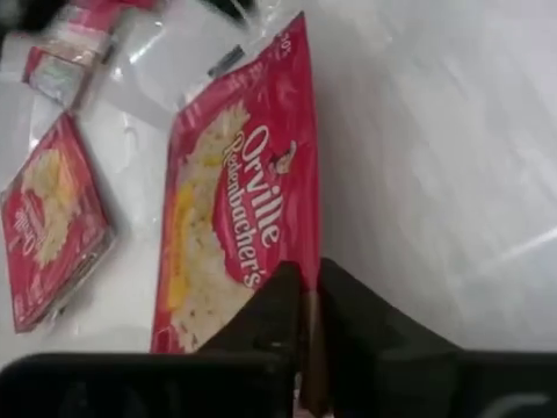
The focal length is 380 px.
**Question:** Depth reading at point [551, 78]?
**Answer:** 118 mm

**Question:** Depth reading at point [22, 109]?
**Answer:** 389 mm

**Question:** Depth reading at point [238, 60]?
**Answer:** 207 mm

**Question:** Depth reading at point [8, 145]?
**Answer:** 383 mm

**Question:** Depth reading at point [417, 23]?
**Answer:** 150 mm

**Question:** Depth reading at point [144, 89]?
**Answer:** 256 mm

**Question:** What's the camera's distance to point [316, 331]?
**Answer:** 89 mm

